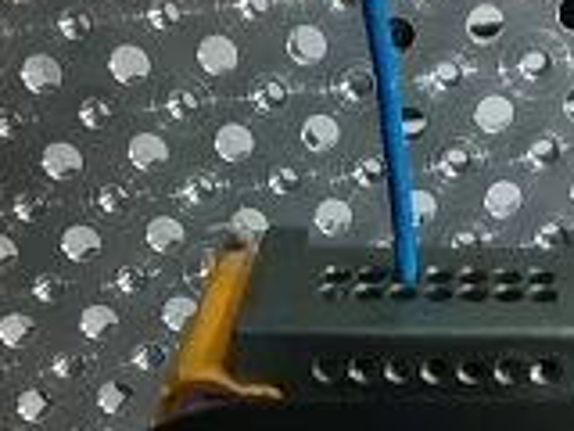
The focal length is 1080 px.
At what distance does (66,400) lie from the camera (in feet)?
0.920

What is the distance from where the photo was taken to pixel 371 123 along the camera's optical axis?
251 millimetres

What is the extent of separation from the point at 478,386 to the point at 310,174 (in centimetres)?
15.0

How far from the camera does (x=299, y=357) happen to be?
0.367 ft

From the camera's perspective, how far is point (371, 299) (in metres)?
0.115

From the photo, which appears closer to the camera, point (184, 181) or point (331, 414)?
point (331, 414)

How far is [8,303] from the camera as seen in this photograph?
27.5 cm

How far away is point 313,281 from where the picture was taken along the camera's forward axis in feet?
0.390

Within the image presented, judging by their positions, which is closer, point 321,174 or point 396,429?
point 396,429

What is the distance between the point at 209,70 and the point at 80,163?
0.039 m

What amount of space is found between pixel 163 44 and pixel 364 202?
5.8cm

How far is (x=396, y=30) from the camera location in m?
0.246

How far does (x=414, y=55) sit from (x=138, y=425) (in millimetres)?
117

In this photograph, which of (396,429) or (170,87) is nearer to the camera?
(396,429)

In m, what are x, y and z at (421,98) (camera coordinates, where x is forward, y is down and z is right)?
(0.247, -0.027, 0.031)

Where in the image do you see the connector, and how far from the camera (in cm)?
(432, 292), 11.5 cm

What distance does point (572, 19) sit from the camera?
0.793 ft

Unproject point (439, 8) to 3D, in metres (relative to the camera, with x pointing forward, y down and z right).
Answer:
(0.240, -0.046, 0.034)
